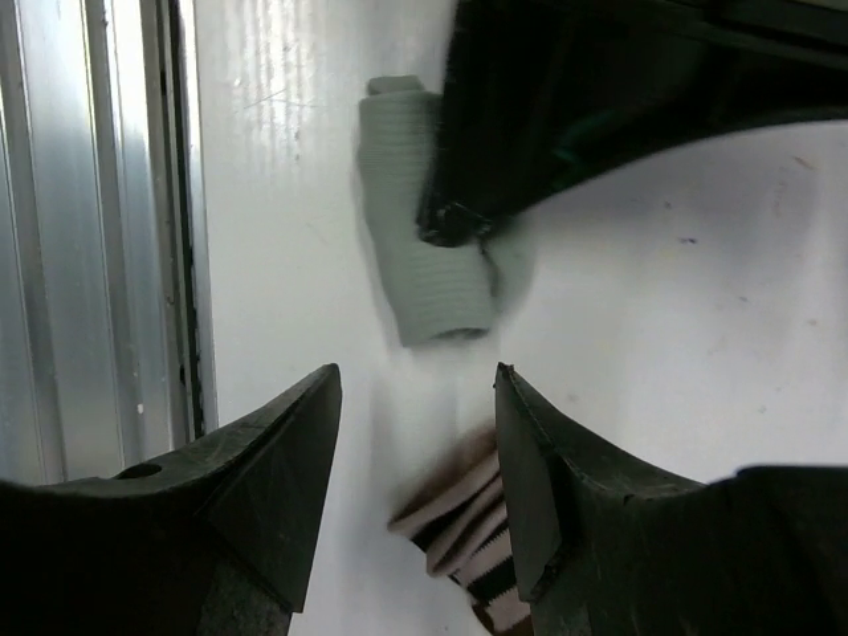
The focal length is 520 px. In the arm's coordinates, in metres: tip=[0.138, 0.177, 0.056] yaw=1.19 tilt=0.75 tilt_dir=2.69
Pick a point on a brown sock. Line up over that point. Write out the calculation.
Brown sock: at (455, 520)
Spot straight below the gripper: (414, 348)
Error right in the picture ≈ 0.015 m
Error up in the picture ≈ -0.062 m
Picture right, in the arm's axes = (cos(yaw), sin(yaw)) = (cos(1.19), sin(1.19)) = (0.372, 0.928)
Picture up, in the arm's axes = (-sin(yaw), cos(yaw)) = (-0.928, 0.372)
Move = error right * picture right + error up * picture up = 0.015 * (0.372, 0.928) + (-0.062) * (-0.928, 0.372) = (0.063, -0.009) m
Target = tip + move = (0.138, 0.177) + (0.063, -0.009) = (0.201, 0.168) m
Distance to move = sqrt(0.063^2 + (-0.009)^2) = 0.064 m
Already lined up (within 0.02 m)? 0.064 >= 0.02, so no
